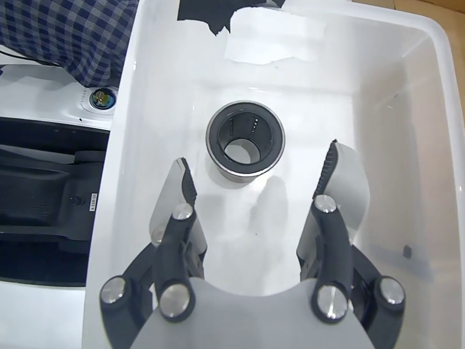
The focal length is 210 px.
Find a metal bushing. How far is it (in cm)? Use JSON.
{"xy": [247, 124], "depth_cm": 15.7}
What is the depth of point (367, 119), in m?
0.207
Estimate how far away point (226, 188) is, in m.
0.193
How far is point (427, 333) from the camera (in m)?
0.125
